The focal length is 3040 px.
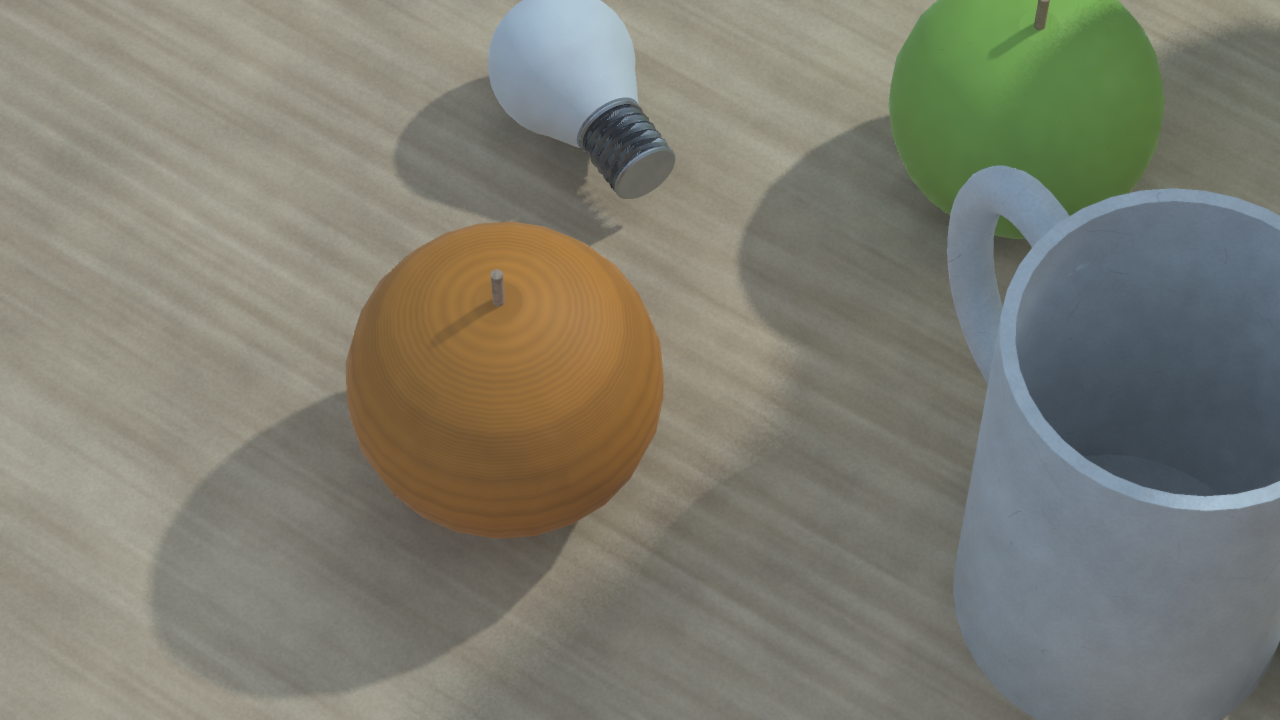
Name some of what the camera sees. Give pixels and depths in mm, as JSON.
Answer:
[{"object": "bulb", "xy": [579, 88], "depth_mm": 699}]

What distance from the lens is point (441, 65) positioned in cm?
73.7

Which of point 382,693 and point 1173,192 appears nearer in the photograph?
point 1173,192

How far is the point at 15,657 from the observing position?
25.78 inches

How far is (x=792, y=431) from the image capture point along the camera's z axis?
0.68 meters

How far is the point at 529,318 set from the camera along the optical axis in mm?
626

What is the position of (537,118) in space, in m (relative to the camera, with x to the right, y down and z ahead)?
(-0.024, -0.056, 0.706)

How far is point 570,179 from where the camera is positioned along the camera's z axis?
2.361 ft

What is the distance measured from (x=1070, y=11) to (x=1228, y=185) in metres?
0.07

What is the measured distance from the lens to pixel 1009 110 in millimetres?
666

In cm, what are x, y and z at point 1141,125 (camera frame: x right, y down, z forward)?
(11.1, -5.2, 67.6)

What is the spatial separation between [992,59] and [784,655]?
13.8 centimetres

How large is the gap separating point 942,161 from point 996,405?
109 mm

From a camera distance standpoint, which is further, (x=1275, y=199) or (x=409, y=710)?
(x=1275, y=199)

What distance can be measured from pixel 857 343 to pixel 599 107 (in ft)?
0.26

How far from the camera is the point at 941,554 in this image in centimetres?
66.7

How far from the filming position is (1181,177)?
71.9cm

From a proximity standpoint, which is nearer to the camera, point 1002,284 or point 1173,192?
point 1173,192
